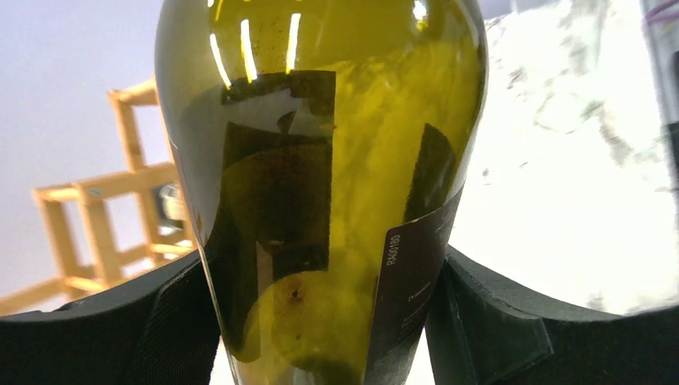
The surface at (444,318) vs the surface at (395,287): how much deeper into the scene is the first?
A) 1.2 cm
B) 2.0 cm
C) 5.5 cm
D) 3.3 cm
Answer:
D
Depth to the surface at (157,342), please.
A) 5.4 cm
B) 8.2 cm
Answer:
B
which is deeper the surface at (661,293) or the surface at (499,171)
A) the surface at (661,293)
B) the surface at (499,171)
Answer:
B
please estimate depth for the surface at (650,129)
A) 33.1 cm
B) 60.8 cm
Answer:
A
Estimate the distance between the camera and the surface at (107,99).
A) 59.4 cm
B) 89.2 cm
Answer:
A
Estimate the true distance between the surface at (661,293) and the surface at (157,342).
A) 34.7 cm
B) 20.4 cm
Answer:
A
